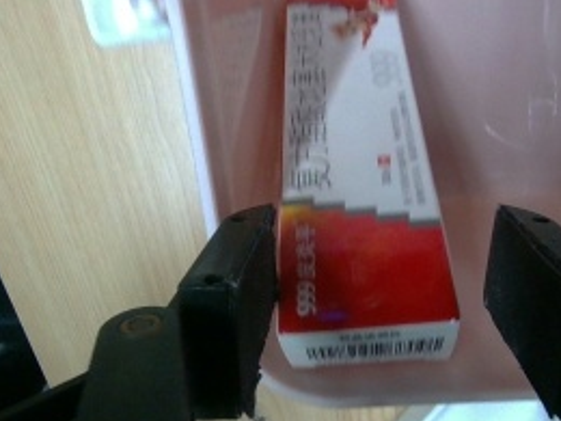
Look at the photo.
depth from camera for the spot at pixel (534, 249)
(Unit: millimetres) No need to be exact. Return JSON.
Answer:
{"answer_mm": 78}
the depth at the spot at pixel (469, 236)? (Unit: millimetres) No need to be exact. Return JSON.
Answer:
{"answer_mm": 190}
By how much does the camera's distance to the spot at pixel (46, 160) exceed its distance to the spot at pixel (398, 208)? (Unit: millimetres) No need to be exact. Return JSON.
Answer:
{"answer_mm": 145}
Find the distance between the spot at pixel (447, 150) and the camera. (Unit: millimetres) No need to be exact. Return JSON.
Answer:
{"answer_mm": 212}
Distance from the spot at pixel (534, 249) to the spot at pixel (469, 236)? (Unit: millimetres) No need to be exact. Return JSON.
Answer:
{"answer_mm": 117}
What depth would a depth sensor at the camera report for the spot at pixel (341, 337)? (Unit: millimetres) No need to be exact. Return JSON.
Answer:
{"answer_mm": 91}
So how far away from us is the spot at pixel (242, 292) in this picture? (Unit: millimetres) No need to be exact. Return JSON.
Answer:
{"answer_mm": 74}
